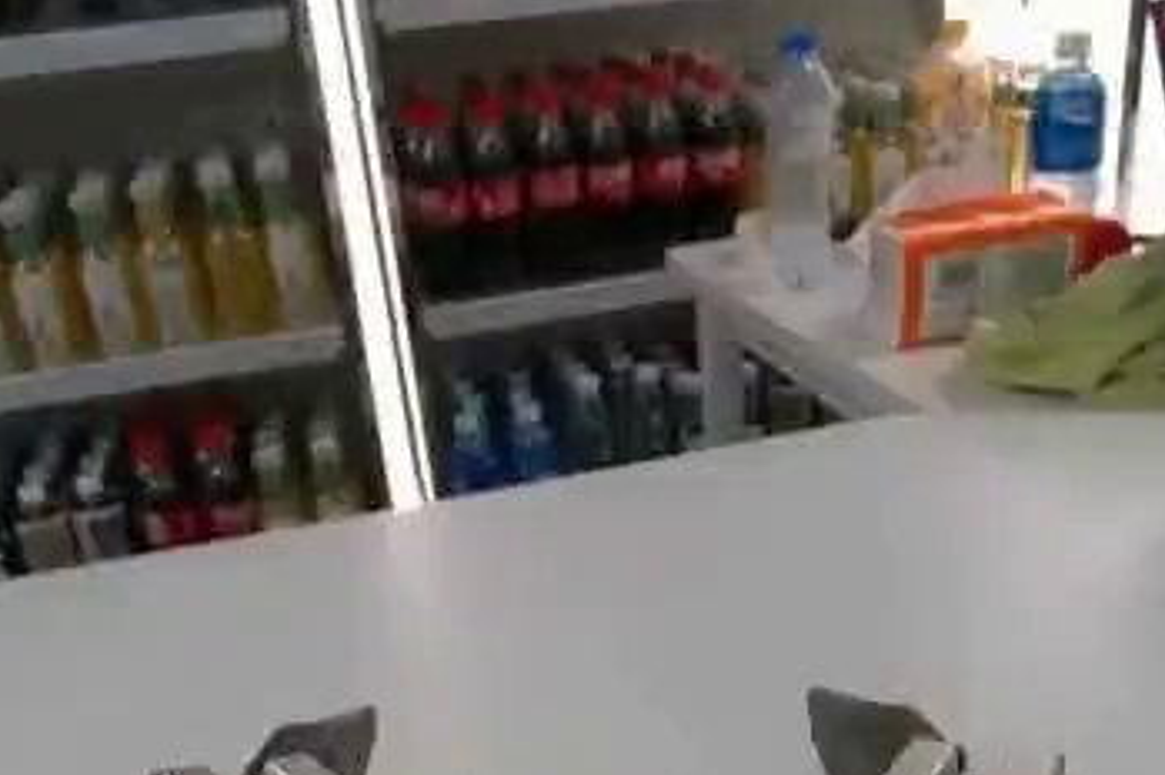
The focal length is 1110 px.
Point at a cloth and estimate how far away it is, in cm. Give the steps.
Location: (1103, 345)
Edge pixels: (1071, 288), (1124, 407)
Size in pixels = √((1124 - 1071)² + (407 - 288)²) = 130 px
Physical size ≈ 8.5 cm
Depth = focal length × physical size / size in pixels = 1110 × 8.5 / 130 = 72.6 cm
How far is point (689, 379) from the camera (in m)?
1.47
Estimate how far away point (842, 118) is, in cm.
140.9
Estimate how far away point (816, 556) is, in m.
0.56
